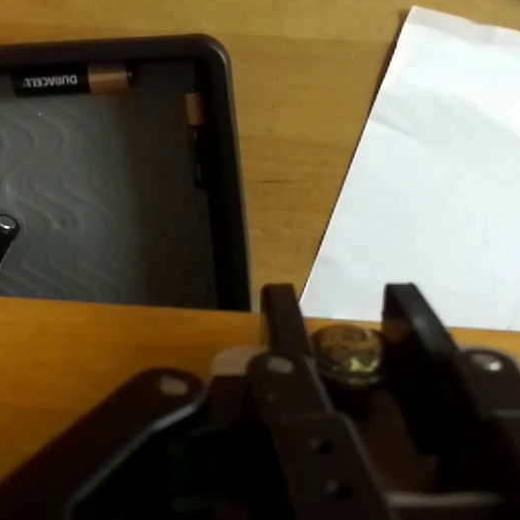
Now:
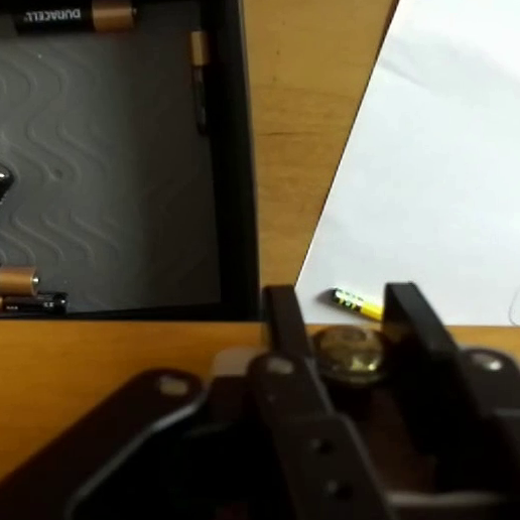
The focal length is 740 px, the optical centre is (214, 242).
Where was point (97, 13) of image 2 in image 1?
[93, 78]
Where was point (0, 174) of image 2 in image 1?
[6, 226]
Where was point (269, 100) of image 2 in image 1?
[264, 150]
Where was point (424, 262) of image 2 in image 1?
hidden
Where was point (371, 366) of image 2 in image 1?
on the gripper
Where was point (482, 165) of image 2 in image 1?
[474, 211]
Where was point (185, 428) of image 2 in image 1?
on the gripper
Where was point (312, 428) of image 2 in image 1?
on the gripper
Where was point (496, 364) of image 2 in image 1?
on the gripper
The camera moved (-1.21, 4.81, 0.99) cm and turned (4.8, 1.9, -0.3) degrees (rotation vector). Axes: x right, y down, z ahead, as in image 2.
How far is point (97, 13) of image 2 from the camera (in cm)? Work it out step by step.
Match in image 1: (93, 78)
Lens distortion: small
Corrected for the turn = (93, 78) rotated by (-4.8, -1.9, 0.3) degrees = (70, 141)
Parallax in y = 141 − 13 = 128 px
Pixels from centre = 141 − 242 = -101 px
Depth = (focal length × move down − pixels from centre × move ahead) ÷ parallax = (740 × 4.81 − (-101) × 0.99) ÷ 128 = (3559.4 − (-99.99)) ÷ 128 = 3659.39 ÷ 128 = 28.6 cm
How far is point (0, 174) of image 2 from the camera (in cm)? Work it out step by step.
Match in image 1: (6, 226)
Lens distortion: small
Corrected for the turn = (6, 226) rotated by (-4.8, -1.9, 0.3) degrees = (-21, 287)
Parallax in y = 287 − 174 = 113 px
Pixels from centre = 287 − 242 = 45 px
Depth = (focal length × move down − pixels from centre × move ahead) ÷ parallax = (740 × 4.81 − 45 × 0.99) ÷ 113 = (3559.4 − 44.55) ÷ 113 = 3514.85 ÷ 113 = 31.1 cm
